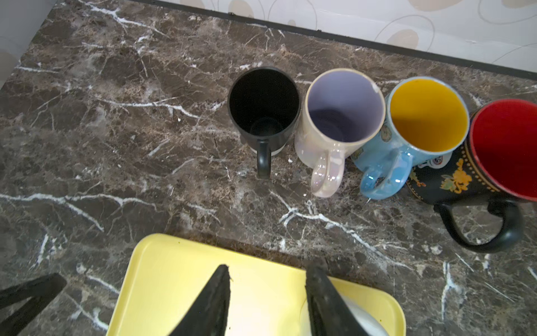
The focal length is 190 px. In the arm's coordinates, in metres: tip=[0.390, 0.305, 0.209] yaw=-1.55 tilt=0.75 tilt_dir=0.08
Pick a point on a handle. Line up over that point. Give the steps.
Handle: at (396, 175)
Where the gripper would land: (273, 239)
Offset right in the image ~ 0.133 m
Offset up in the image ~ 0.067 m
Image right, in the arm's axes = (cos(yaw), sin(yaw)) = (cos(-1.55), sin(-1.55)) = (0.021, -1.000)
Image up, in the arm's axes = (-sin(yaw), cos(yaw)) = (1.000, 0.021)
Move = offset right * image right + offset up * image up = 0.133 * (0.021, -1.000) + 0.067 * (1.000, 0.021) = (0.070, -0.132) m
Goal = tip + move = (0.390, 0.305) + (0.070, -0.132) = (0.460, 0.173) m
Distance to move = sqrt(0.070**2 + (-0.132)**2) = 0.149 m
Lined up before moving (within 0.02 m)? 0.149 >= 0.02, so no
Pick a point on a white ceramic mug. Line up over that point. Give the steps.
White ceramic mug: at (345, 113)
Where the gripper would land: (273, 239)
Offset right in the image ~ 0.105 m
Offset up in the image ~ 0.161 m
Image right, in the arm's axes = (cos(yaw), sin(yaw)) = (cos(-1.55), sin(-1.55)) = (0.021, -1.000)
Image up, in the arm's axes = (-sin(yaw), cos(yaw)) = (1.000, 0.021)
Move = offset right * image right + offset up * image up = 0.105 * (0.021, -1.000) + 0.161 * (1.000, 0.021) = (0.163, -0.102) m
Goal = tip + move = (0.390, 0.305) + (0.163, -0.102) = (0.553, 0.203) m
Distance to move = sqrt(0.163**2 + (-0.102)**2) = 0.192 m
Lined up before moving (within 0.02 m)? 0.192 >= 0.02, so no
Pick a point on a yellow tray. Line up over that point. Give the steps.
Yellow tray: at (172, 266)
Where the gripper would land: (273, 239)
Offset right in the image ~ -0.148 m
Offset up in the image ~ -0.034 m
Image right, in the arm's axes = (cos(yaw), sin(yaw)) = (cos(-1.55), sin(-1.55)) = (0.021, -1.000)
Image up, in the arm's axes = (-sin(yaw), cos(yaw)) = (1.000, 0.021)
Move = offset right * image right + offset up * image up = -0.148 * (0.021, -1.000) + (-0.034) * (1.000, 0.021) = (-0.037, 0.147) m
Goal = tip + move = (0.390, 0.305) + (-0.037, 0.147) = (0.353, 0.452) m
Distance to move = sqrt((-0.037)**2 + 0.147**2) = 0.152 m
Lined up before moving (within 0.02 m)? 0.152 >= 0.02, so no
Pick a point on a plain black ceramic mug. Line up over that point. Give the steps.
Plain black ceramic mug: at (263, 99)
Where the gripper would land: (273, 239)
Offset right in the image ~ -0.010 m
Offset up in the image ~ 0.186 m
Image right, in the arm's axes = (cos(yaw), sin(yaw)) = (cos(-1.55), sin(-1.55)) = (0.021, -1.000)
Image up, in the arm's axes = (-sin(yaw), cos(yaw)) = (1.000, 0.021)
Move = offset right * image right + offset up * image up = -0.010 * (0.021, -1.000) + 0.186 * (1.000, 0.021) = (0.186, 0.014) m
Goal = tip + move = (0.390, 0.305) + (0.186, 0.014) = (0.576, 0.319) m
Distance to move = sqrt(0.186**2 + 0.014**2) = 0.187 m
Lined up before moving (within 0.02 m)? 0.187 >= 0.02, so no
